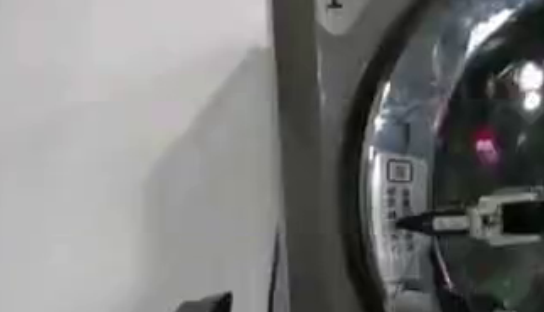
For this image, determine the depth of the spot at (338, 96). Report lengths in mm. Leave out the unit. 581
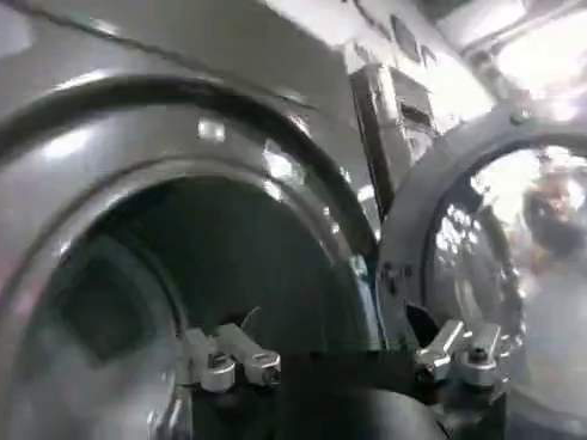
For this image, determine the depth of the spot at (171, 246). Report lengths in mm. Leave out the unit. 410
